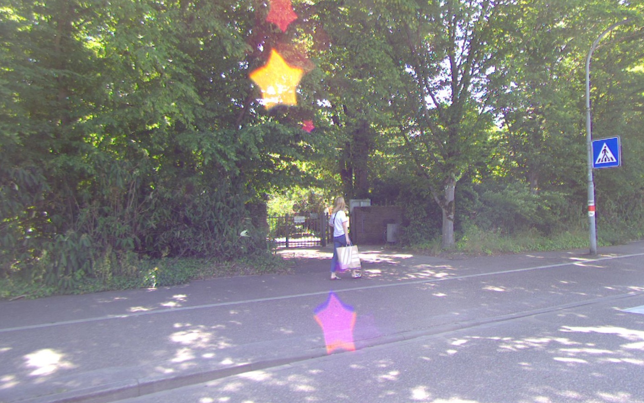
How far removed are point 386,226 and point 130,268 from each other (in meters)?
9.61

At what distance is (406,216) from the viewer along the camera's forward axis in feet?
49.8

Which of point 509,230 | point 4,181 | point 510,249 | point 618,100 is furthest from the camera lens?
point 618,100

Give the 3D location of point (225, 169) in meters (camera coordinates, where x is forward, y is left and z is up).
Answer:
(10.33, 2.20, 0.70)

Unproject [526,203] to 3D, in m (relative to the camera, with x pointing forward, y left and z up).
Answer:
(14.18, -6.43, -0.05)

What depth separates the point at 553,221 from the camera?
14.9 meters

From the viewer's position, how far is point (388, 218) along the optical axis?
18.8m

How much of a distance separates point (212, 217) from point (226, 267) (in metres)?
1.24

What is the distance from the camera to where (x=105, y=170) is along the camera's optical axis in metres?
9.20

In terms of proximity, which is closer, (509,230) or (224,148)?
(224,148)

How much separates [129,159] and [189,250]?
8.03 ft

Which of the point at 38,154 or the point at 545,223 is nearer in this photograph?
the point at 38,154

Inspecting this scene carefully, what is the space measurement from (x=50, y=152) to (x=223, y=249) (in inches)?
154

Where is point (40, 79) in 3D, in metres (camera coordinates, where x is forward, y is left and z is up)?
(9.48, 5.93, 2.48)

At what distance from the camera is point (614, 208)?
18.5 m

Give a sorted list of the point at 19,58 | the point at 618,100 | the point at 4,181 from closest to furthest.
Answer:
the point at 4,181, the point at 19,58, the point at 618,100

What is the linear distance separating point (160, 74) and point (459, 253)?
867cm

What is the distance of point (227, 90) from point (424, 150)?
21.0 feet

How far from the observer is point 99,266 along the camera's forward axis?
8.10m

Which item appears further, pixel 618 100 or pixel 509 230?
pixel 618 100

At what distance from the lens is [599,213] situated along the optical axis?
17.3 metres

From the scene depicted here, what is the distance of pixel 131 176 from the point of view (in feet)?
31.5

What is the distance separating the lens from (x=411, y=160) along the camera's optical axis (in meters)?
14.1
